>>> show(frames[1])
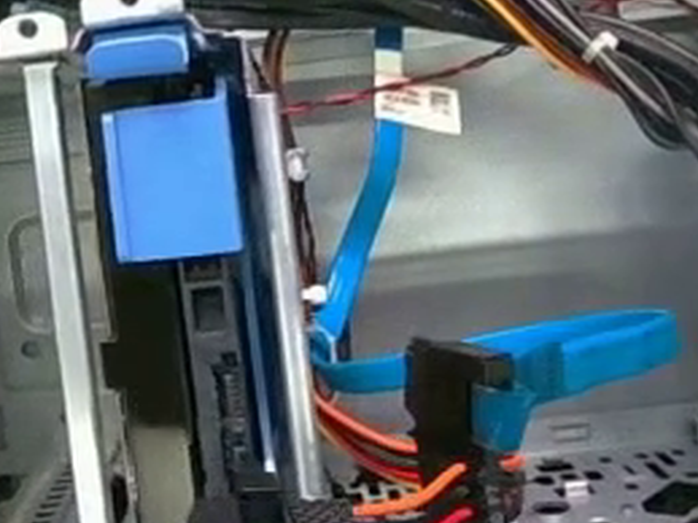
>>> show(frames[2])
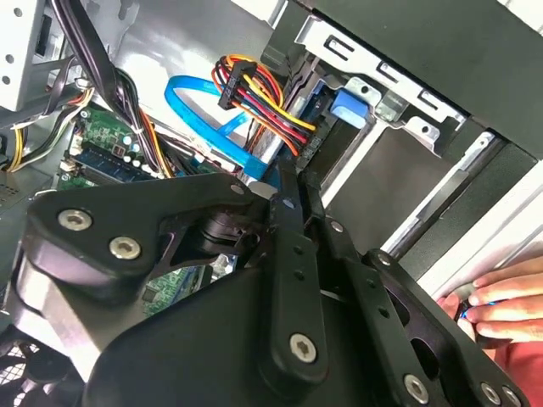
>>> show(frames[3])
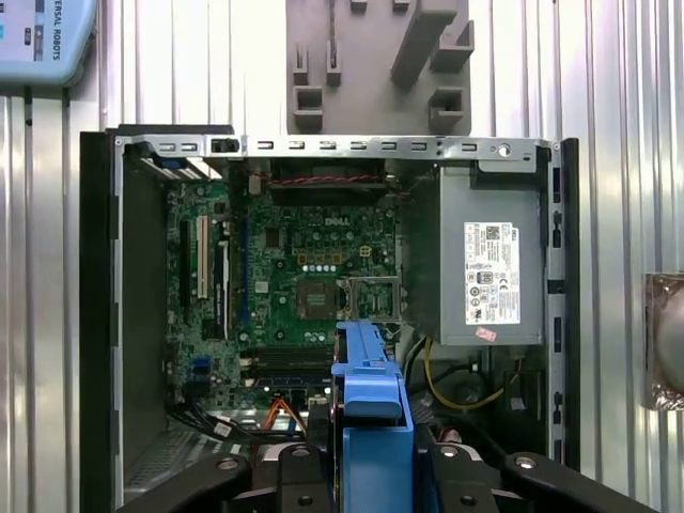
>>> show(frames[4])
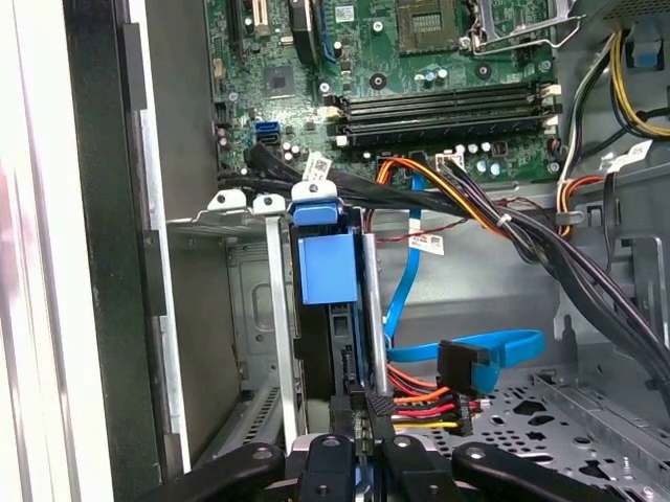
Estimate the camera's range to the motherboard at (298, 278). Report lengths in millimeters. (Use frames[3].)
455

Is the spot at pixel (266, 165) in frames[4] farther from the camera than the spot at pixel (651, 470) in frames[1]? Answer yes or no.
No

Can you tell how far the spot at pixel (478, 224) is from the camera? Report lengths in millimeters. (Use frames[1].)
345

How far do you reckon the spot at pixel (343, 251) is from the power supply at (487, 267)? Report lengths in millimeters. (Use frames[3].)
173

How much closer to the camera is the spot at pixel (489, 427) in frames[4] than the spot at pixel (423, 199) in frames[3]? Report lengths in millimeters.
127

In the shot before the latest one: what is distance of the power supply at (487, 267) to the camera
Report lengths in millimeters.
323

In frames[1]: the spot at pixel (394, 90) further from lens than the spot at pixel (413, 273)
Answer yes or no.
No

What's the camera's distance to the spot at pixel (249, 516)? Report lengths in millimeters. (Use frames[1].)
162

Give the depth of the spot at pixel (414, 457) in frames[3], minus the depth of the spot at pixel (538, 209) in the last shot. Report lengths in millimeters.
-173

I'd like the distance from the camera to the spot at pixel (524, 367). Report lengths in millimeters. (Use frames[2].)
567

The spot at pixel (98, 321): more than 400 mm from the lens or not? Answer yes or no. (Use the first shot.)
No

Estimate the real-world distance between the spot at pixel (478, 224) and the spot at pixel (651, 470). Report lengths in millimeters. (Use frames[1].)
86

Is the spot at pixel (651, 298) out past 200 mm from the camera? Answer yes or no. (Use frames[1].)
Yes

